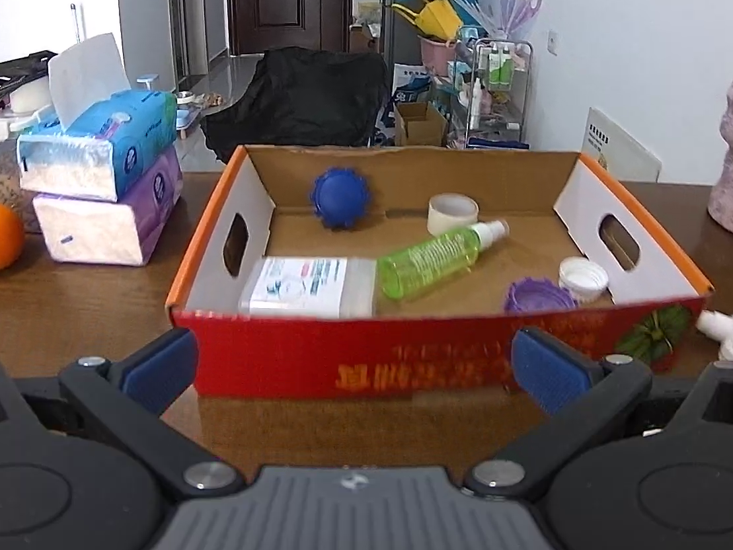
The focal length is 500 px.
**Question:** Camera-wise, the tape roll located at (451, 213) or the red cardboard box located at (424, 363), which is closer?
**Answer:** red cardboard box

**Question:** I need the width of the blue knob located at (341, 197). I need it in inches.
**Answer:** 2.1

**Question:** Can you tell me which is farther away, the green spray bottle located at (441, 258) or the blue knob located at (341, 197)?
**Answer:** blue knob

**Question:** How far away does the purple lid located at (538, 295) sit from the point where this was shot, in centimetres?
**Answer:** 33.7

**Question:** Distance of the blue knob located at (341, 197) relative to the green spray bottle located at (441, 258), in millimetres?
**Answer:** 109

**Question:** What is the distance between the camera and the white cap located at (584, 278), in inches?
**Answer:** 14.2

